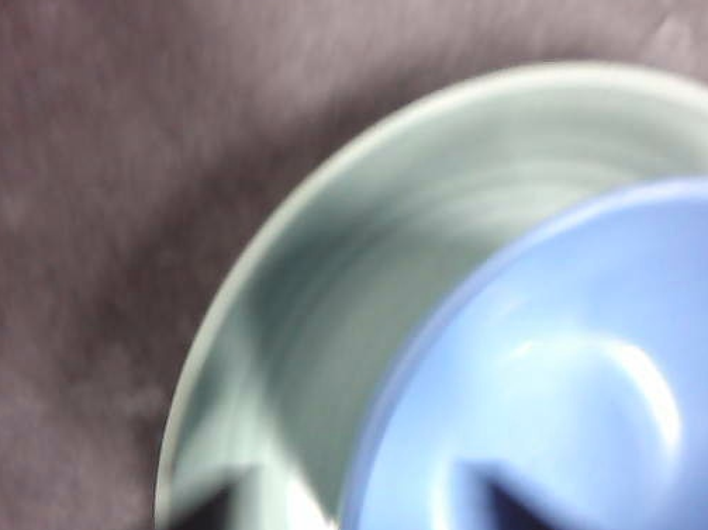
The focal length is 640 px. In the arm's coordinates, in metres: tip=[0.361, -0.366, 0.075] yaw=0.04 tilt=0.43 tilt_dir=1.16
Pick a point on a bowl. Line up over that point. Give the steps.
Bowl: pixel (605, 412)
Going straight down, the gripper lands at: (336, 447)
Offset right in the image ≈ 0.074 m
Offset up in the image ≈ 0.007 m
Image right, in the arm's axes = (cos(yaw), sin(yaw)) = (cos(0.04), sin(0.04)) = (0.999, 0.040)
Image up, in the arm's axes = (-sin(yaw), cos(yaw)) = (-0.040, 0.999)
Move = offset right × image right + offset up × image up = 0.074 × (0.999, 0.040) + 0.007 × (-0.040, 0.999) = (0.074, 0.010) m
Target = tip + move = (0.361, -0.366) + (0.074, 0.010) = (0.435, -0.356) m
Length of the move = √(0.074² + 0.010²) = 0.075 m
Lined up before moving (within 0.02 m)? 0.075 ≥ 0.02, so no
